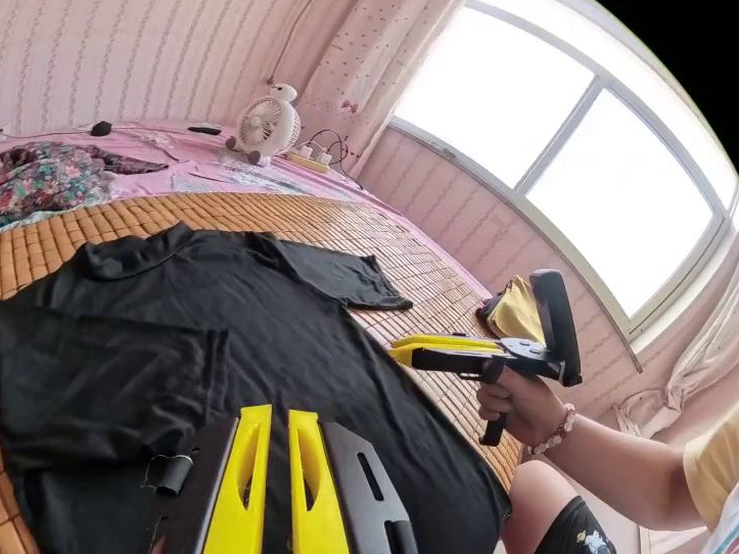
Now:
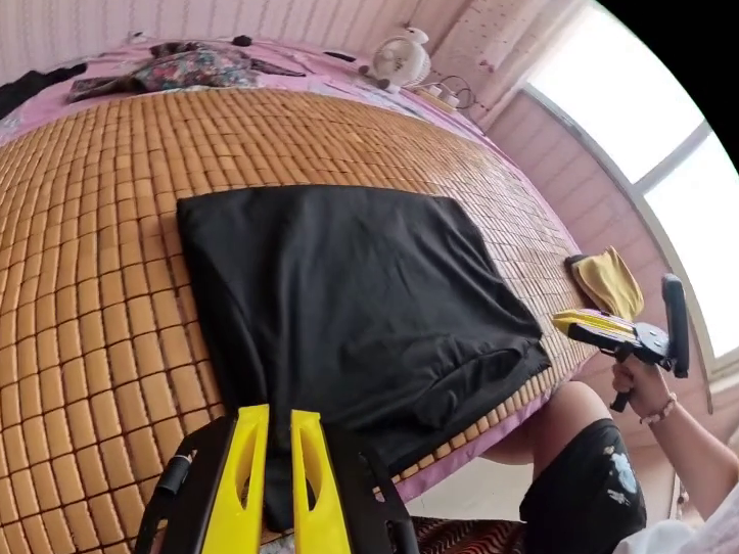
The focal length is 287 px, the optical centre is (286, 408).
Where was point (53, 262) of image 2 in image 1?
out of view
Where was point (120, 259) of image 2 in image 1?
out of view
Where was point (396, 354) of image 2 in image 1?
out of view
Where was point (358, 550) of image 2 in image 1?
on the gripper
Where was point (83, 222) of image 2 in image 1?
out of view
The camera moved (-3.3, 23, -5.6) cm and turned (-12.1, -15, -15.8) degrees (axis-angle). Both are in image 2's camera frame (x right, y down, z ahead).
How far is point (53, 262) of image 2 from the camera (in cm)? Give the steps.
Match in image 1: out of view, so can't triangulate
Depth: about 24.7 cm
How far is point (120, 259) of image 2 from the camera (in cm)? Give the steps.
Match in image 1: out of view, so can't triangulate
Depth: about 26.3 cm
